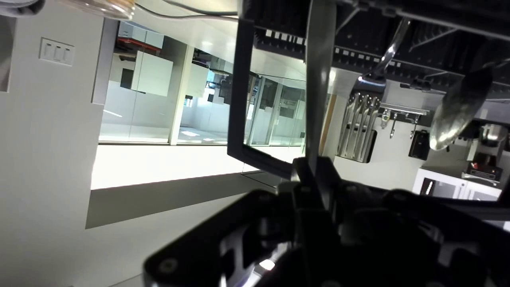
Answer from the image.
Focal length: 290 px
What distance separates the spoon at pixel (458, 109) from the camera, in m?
~0.19 m.
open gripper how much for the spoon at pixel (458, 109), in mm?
~24 mm.
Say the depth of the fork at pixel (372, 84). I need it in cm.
~22 cm.
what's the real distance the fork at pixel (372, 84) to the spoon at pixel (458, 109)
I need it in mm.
~56 mm.
